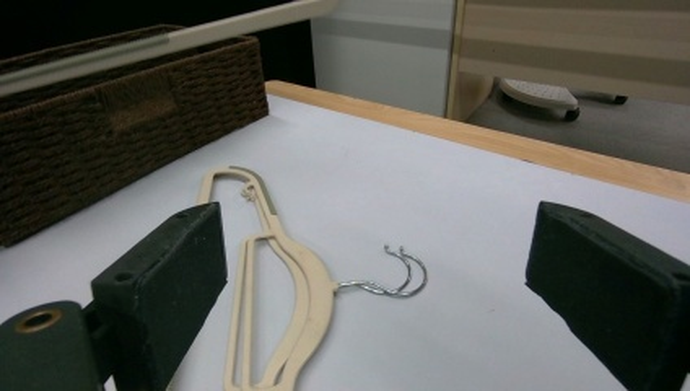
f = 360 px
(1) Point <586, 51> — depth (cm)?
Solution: Depth: 118.3 cm.
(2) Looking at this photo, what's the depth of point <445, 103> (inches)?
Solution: The camera is 61.5 in from point <445, 103>.
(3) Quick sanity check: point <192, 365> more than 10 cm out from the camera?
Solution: Yes
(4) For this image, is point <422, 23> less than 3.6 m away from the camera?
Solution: Yes
